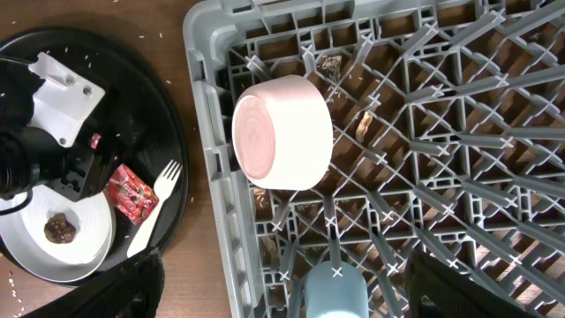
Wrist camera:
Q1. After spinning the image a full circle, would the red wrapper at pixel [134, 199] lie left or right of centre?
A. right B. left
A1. B

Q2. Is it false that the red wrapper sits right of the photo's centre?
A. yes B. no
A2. A

